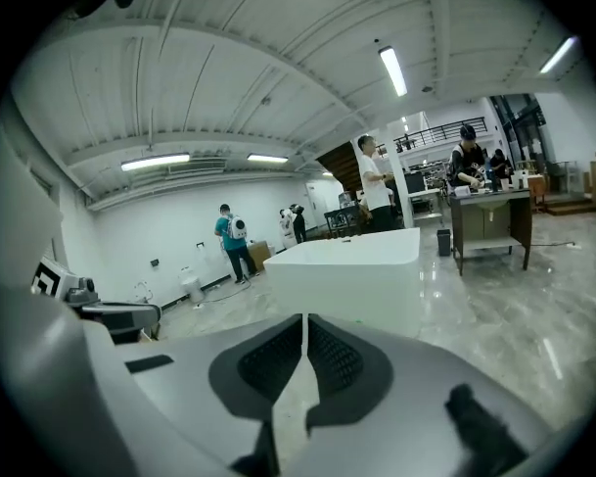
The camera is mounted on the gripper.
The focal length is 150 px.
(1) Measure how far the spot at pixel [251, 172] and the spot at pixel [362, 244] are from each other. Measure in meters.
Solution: roughly 4.0m
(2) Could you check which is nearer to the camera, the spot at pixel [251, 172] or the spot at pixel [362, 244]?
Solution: the spot at pixel [362, 244]
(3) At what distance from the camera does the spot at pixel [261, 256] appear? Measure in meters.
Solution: 3.5m.
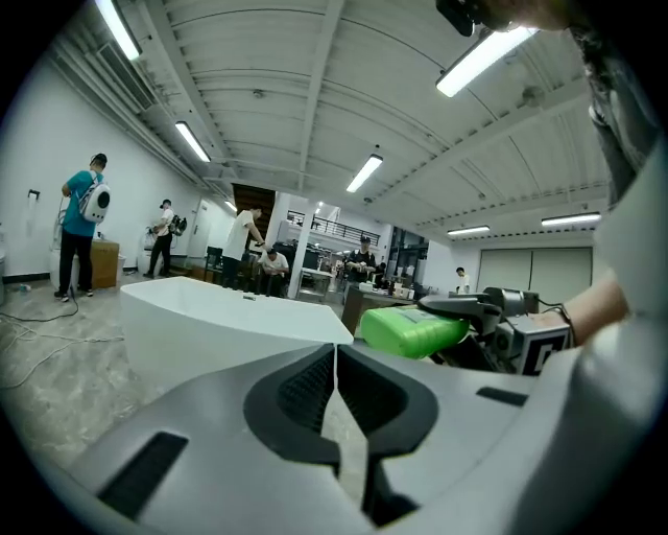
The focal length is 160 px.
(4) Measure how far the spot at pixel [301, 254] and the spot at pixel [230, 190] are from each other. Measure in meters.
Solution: roughly 3.6m
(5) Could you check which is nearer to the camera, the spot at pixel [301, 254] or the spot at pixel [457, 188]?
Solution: the spot at pixel [457, 188]
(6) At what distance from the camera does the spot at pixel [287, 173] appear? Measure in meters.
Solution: 3.5m.
